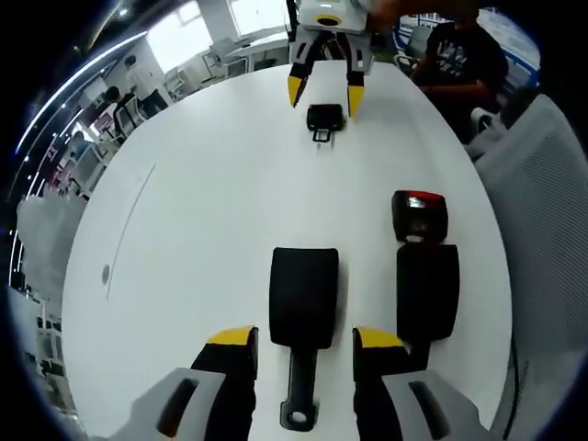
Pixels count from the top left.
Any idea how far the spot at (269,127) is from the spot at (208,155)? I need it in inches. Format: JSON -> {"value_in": 4.1}
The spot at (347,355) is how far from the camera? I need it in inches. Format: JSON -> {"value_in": 5.2}
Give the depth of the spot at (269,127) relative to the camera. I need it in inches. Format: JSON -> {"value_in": 10.3}
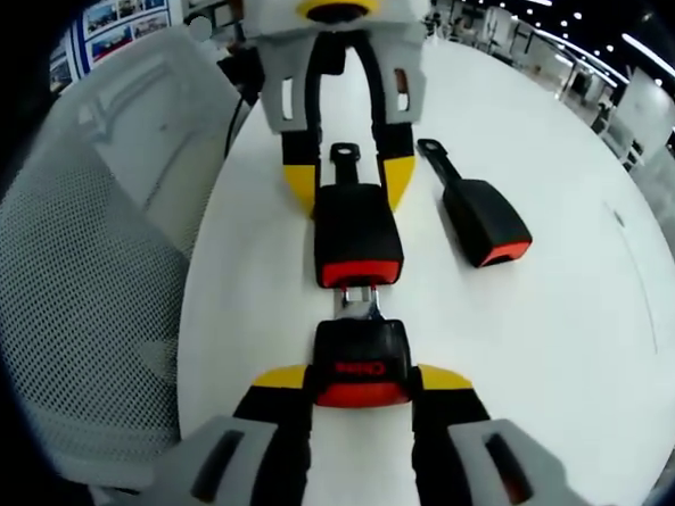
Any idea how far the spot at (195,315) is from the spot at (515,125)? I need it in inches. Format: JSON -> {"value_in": 20.1}
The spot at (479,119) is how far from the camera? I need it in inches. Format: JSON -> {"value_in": 11.1}
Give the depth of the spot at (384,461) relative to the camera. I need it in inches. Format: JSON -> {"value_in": 3.7}
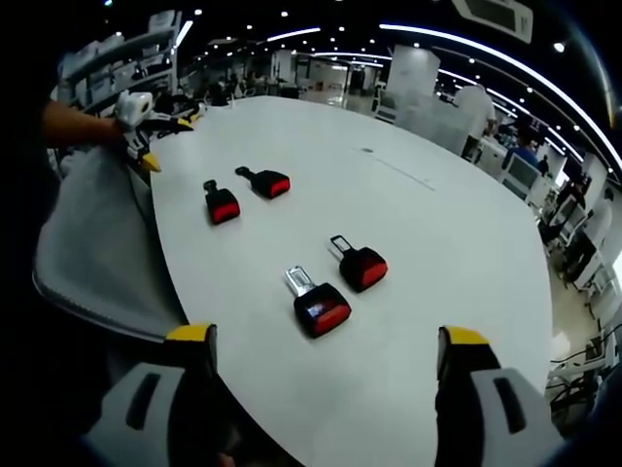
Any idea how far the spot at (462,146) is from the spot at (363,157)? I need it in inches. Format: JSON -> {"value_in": 28.8}
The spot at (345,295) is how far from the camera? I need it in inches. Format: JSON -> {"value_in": 9.5}
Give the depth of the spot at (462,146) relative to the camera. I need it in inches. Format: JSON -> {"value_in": 32.2}
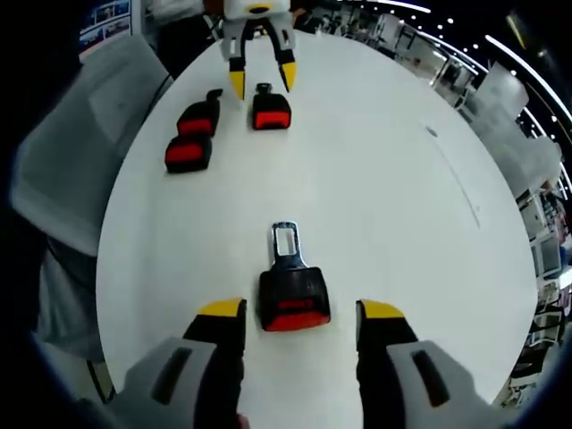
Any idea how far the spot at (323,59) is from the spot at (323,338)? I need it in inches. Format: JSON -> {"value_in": 27.7}
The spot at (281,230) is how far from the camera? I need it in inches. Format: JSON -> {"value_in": 6.7}
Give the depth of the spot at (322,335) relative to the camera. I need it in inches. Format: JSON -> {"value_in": 5.3}
